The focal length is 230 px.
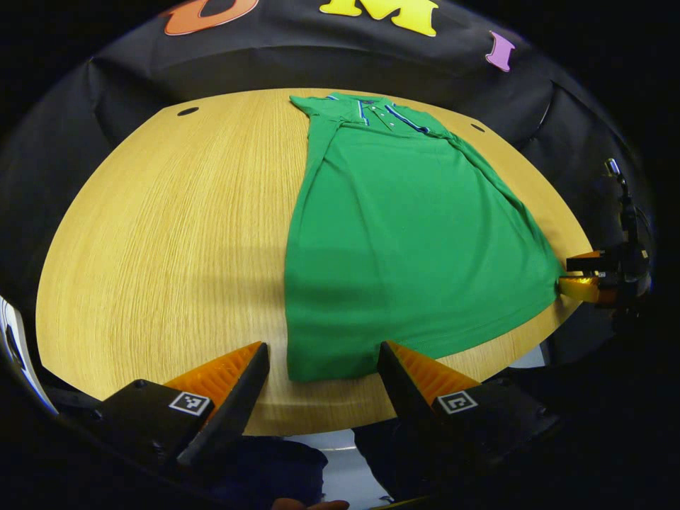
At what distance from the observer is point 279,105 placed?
0.36 m

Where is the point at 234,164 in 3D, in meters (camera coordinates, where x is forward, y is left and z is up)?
(0.228, 0.124, 0.123)

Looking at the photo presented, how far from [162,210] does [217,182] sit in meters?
0.07

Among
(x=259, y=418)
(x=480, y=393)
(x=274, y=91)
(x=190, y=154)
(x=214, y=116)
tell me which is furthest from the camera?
(x=274, y=91)

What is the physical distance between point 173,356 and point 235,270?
0.09m

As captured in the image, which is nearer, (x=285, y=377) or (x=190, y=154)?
(x=285, y=377)

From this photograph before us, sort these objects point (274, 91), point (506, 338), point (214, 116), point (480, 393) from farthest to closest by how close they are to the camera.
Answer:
point (274, 91), point (214, 116), point (506, 338), point (480, 393)

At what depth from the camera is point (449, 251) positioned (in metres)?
0.20

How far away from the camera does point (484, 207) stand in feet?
0.81

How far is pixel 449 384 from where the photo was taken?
0.08 metres

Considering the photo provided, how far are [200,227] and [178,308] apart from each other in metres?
0.09

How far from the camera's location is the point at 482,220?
0.23 meters

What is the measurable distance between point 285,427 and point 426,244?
0.20m

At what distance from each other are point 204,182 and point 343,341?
22.9cm

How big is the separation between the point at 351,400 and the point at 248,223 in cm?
18.0

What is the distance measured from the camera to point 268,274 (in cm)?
16.4

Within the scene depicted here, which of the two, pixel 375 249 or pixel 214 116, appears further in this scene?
pixel 214 116

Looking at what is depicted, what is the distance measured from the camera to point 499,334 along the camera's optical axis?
6.35 inches

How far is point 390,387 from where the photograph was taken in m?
0.11

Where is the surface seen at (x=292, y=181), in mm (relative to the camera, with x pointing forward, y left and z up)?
(222, 49, 87)

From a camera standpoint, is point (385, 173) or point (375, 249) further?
point (385, 173)

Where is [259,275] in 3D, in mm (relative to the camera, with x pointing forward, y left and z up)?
(162, 61, -17)

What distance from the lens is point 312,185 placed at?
0.22 metres
